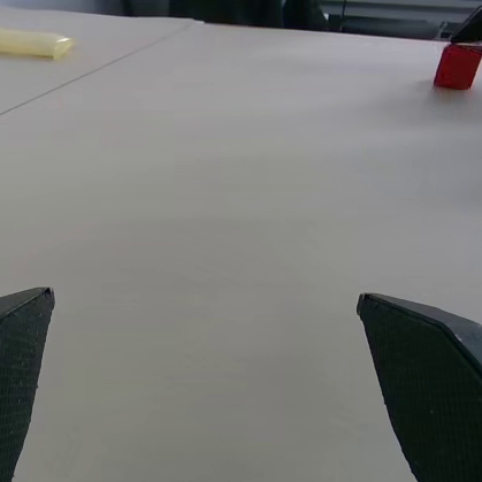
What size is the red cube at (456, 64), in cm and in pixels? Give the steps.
Actual size ≈ 3.3 cm
Edges: (441, 60), (476, 71)
Size in the image = √((476 - 441)² + (71 - 60)²) = 37 px
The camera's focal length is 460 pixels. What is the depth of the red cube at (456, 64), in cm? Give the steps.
Distance = focal length · actual size / size in the image = 460 · 3.3 / 37 = 41.0 cm
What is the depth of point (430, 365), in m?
0.075
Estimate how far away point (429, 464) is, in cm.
7.3
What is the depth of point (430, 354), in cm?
7.5
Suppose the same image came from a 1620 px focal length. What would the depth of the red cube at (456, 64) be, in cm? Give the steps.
Distance = focal length · actual size / size in the image = 1620 · 3.3 / 37 = 144.5 cm
